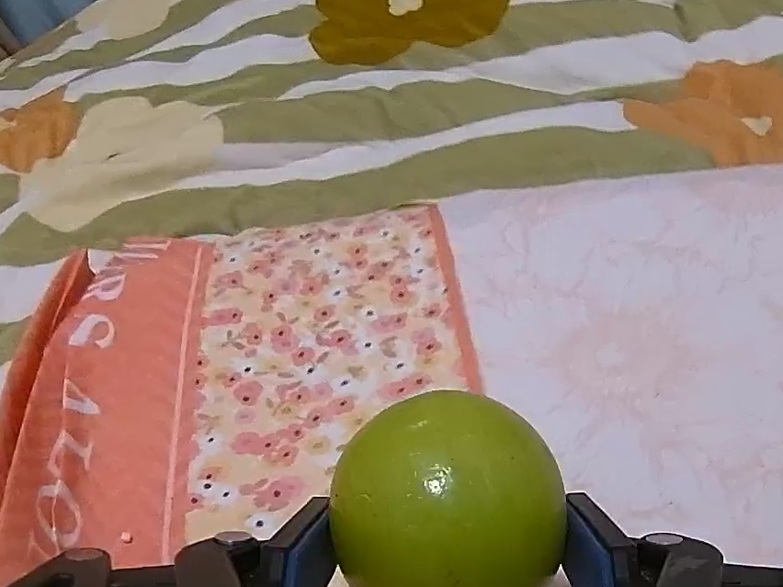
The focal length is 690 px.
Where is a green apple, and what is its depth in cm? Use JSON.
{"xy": [448, 495], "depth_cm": 12.3}
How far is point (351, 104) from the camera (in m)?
0.703
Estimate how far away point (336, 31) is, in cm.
81.8
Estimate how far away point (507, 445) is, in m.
0.131
